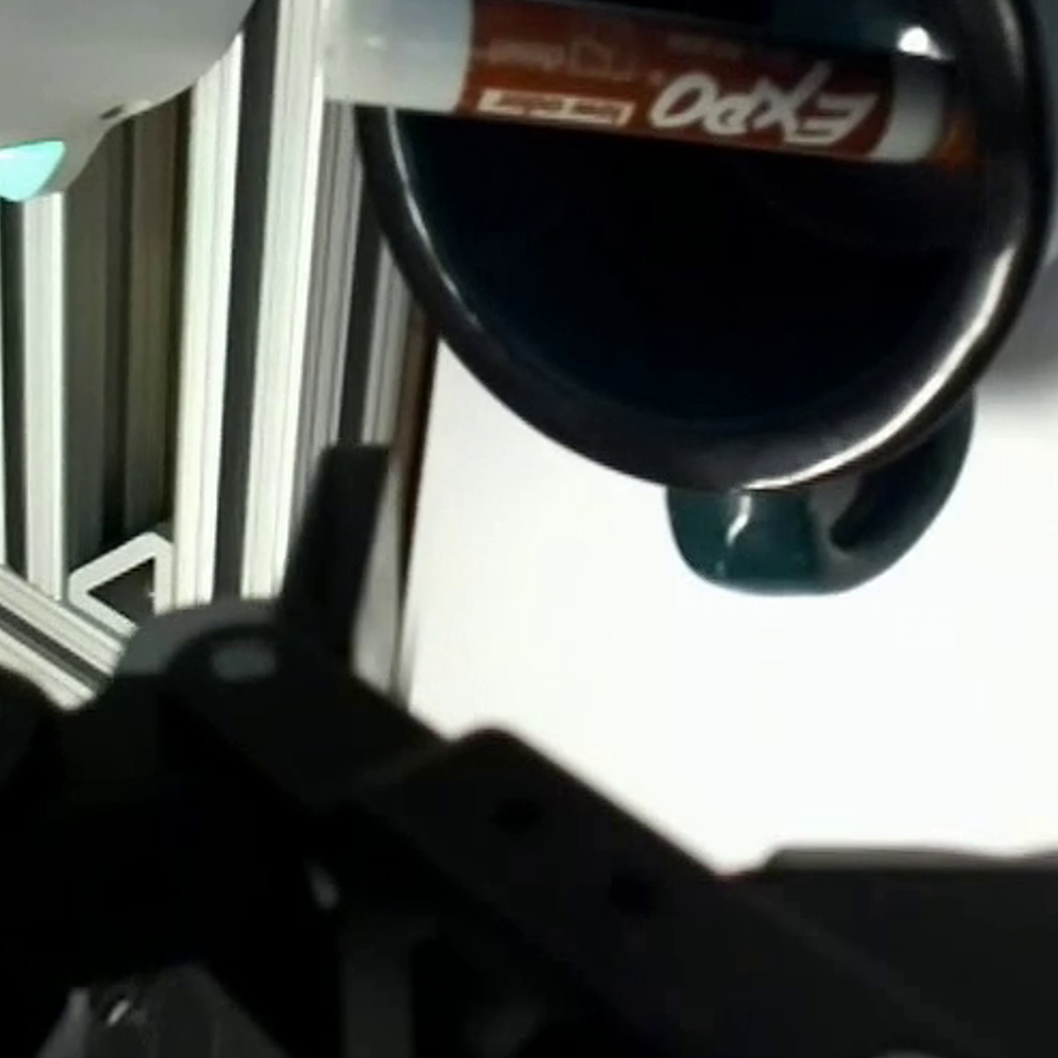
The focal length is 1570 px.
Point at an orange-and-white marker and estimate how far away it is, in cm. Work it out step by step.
Location: (447, 46)
Endpoints: (642, 133), (660, 17)
Span in the image = √((660 - 642)² + (133 - 17)²) = 117 px
Physical span ≈ 1.6 cm
Distance = focal length · physical span / span in the image = 1570 · 1.6 / 117 = 21.5 cm
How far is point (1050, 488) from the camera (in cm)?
29.0
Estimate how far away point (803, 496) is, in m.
0.23
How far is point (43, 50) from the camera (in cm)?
28.3
